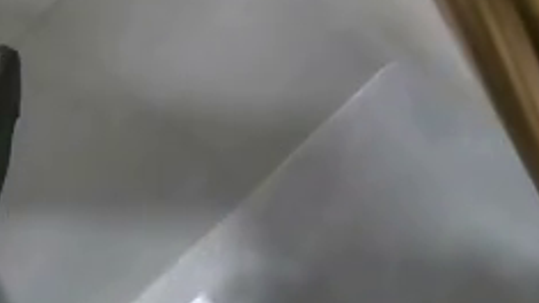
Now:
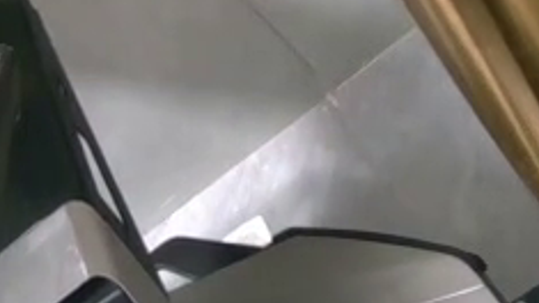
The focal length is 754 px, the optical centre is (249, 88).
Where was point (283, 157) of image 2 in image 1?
[206, 264]
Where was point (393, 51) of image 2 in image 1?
[308, 146]
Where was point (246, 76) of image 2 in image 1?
[166, 187]
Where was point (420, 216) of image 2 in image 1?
out of view
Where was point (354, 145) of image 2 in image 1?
[280, 243]
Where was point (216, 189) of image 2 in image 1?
out of view
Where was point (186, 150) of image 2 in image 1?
[114, 265]
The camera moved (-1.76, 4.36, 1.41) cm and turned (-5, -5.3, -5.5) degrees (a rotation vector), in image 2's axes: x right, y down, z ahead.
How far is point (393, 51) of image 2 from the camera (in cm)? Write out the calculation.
Match in image 1: (308, 146)
Lens distortion: small
With the camera's turn undone = (308, 146) rotated by (5, 5.3, 5.5) degrees = (376, 89)
Parallax in y = 89 - 51 = 38 px
Pixels from centre = 89 - 88 = 1 px
Depth = (focal length * move down - pixels from centre * move ahead) / parallax = (754 * 4.36 - 1 * 1.41) / 38 = (3287.44 - 1.41) / 38 = 3286.03 / 38 = 86.5 cm
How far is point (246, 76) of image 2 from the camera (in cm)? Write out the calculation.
Match in image 1: (166, 187)
Lens distortion: small
With the camera's turn undone = (166, 187) rotated by (5, 5.3, 5.5) degrees = (231, 115)
Parallax in y = 115 - 76 = 39 px
Pixels from centre = 115 - 88 = 27 px
Depth = (focal length * move down - pixels from centre * move ahead) / parallax = (754 * 4.36 - 27 * 1.41) / 39 = (3287.44 - 38.07) / 39 = 3249.37 / 39 = 83.3 cm
